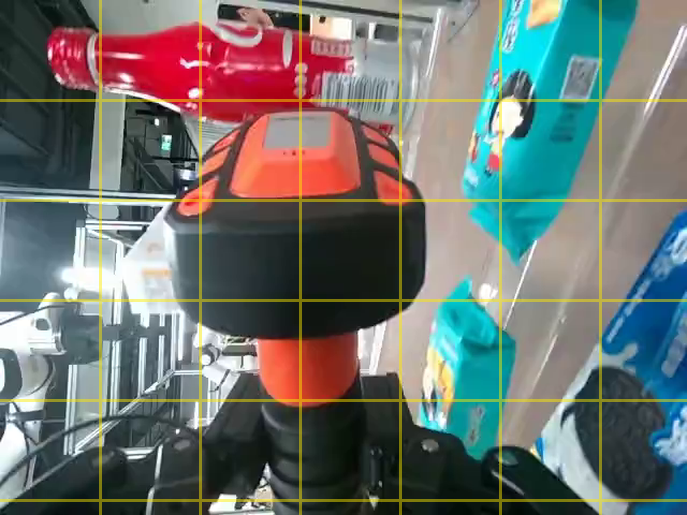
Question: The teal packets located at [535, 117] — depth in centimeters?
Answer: About 16.5 cm

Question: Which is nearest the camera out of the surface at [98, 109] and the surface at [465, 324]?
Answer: The surface at [465, 324]

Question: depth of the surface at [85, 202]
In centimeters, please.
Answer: About 148.3 cm

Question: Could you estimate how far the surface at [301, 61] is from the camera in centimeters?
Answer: About 21.3 cm

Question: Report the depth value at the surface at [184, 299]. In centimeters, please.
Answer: About 8.1 cm

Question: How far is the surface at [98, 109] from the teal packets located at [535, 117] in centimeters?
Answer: About 579.1 cm

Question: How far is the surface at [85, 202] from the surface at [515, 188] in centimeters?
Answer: About 166.2 cm

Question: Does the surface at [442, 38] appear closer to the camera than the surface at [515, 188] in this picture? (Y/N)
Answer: N

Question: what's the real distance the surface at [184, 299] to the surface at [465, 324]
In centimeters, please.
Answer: About 17.1 cm

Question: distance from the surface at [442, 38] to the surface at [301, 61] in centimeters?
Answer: About 7.2 cm

